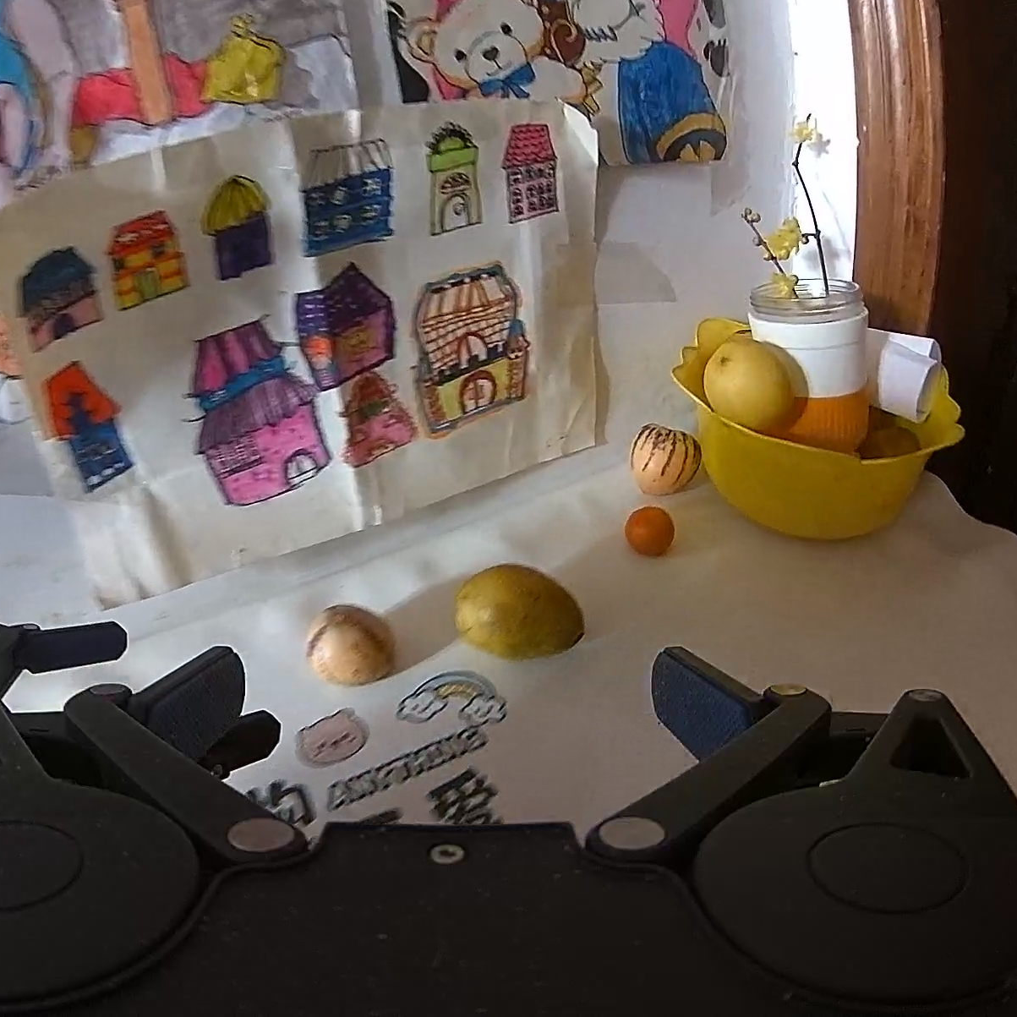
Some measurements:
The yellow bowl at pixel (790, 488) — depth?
Approx. 13.7 inches
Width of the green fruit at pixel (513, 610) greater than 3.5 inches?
No
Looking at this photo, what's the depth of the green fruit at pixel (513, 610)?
Approx. 13.0 inches
